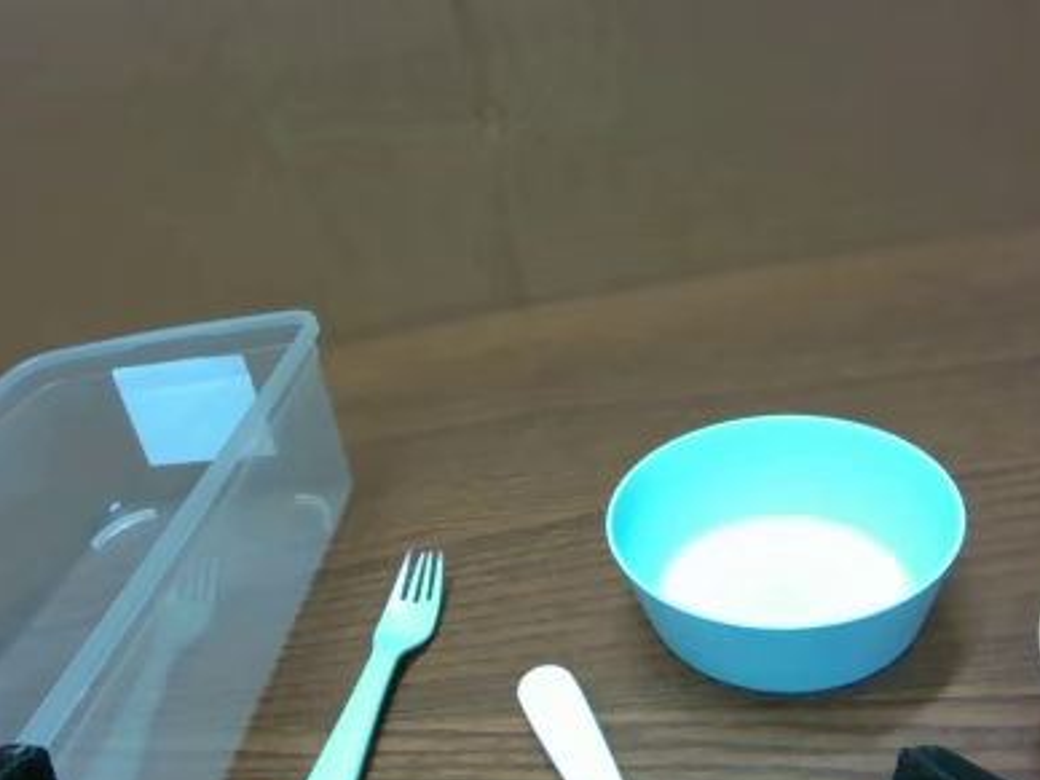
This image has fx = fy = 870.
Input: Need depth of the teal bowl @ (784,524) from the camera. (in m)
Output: 0.362m or so.
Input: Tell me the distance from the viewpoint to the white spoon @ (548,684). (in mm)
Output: Estimated at 321mm.
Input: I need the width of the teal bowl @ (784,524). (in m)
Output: Around 0.116m across.
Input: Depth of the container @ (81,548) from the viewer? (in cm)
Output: 48.7cm, roughly.
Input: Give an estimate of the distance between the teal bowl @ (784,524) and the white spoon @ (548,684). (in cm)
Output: Estimated: 12.5cm.
